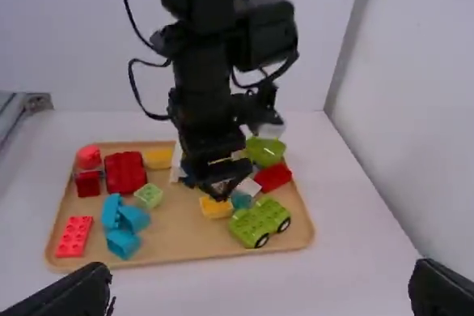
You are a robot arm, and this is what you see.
Operator: In which horizontal direction in the image must the small studded yellow plastic block at x=213, y=210 be moved to line up with the gripper?
Robot: right
Operator: To back off from the wooden tray at x=179, y=234, should the gripper slide right or left?
Robot: right
